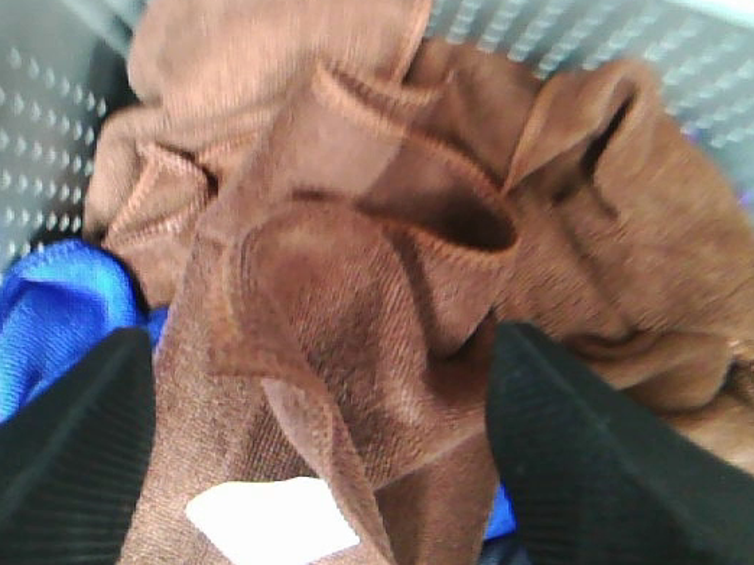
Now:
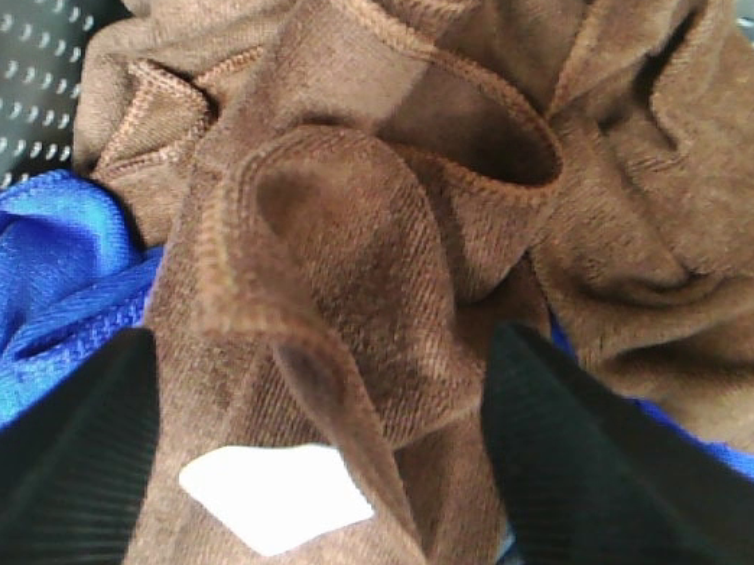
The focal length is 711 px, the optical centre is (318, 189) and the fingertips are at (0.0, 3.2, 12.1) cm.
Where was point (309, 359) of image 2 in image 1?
[300, 399]
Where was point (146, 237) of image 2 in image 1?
[150, 301]
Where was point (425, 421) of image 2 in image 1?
[402, 463]
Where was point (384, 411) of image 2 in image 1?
[365, 454]
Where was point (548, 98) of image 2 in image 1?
[504, 176]
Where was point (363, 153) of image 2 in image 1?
[344, 225]
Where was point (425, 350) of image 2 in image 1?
[401, 398]
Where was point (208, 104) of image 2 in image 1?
[208, 181]
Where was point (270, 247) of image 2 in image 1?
[267, 305]
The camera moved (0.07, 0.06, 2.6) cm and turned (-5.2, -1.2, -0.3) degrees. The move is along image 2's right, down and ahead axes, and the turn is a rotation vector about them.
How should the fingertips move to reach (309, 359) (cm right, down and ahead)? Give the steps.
Same point in image 1: (300, 399)
Lens distortion: small
With the camera's turn undone = (300, 399) rotated by (5.2, 1.2, 0.3) degrees = (314, 330)
Disparity in y = 330 − 359 = -29 px
Pixels from centre = 330 − 189 = 141 px
Depth = (focal length × move down − pixels from centre × move ahead) / disparity = (711 × 0.06 − 141 × 2.6) / (-29) = (42.66 − 366.6) / (-29) = -323.94 / (-29) = 11.2 cm
Right of the camera = (x − centre x) × depth / focal length = (309 − 318) × 11.2 / 711 = -0.1 cm
Down from the camera = (y − centre y) × depth / focal length = (359 − 189) × 11.2 / 711 = 2.7 cm
From the fingertips = (right, down, depth) − fingertips = (-0.1, 2.7, 11.2) − (0.0, 3.2, 12.1) = (-0.1, -0.5, -0.9) cm
Between the fingers? yes
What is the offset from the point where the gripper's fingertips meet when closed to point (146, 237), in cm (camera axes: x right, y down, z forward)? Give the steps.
Same point in image 1: (150, 301)
Lens distortion: small
With the camera's turn undone = (150, 301) rotated by (5.2, 1.2, 0.3) degrees = (167, 234)
Disparity in x = 167 − 146 = 21 px
Pixels from centre = 167 − 318 = -151 px
Depth = (focal length × move right − pixels from centre × move ahead) / disparity = (711 × 0.07 − (-151) × 2.6) / 21 = (49.77 − (-392.6)) / 21 = 442.37 / 21 = 21.1 cm
Right of the camera = (x − centre x) × depth / focal length = (146 − 318) × 21.1 / 711 = -5.1 cm
Down from the camera = (y − centre y) × depth / focal length = (237 − 189) × 21.1 / 711 = 1.4 cm
From the fingertips = (right, down, depth) − fingertips = (-5.1, 1.4, 21.1) − (0.0, 3.2, 12.1) = (-5.1, -1.8, 9.0) cm
Between the fingers? no
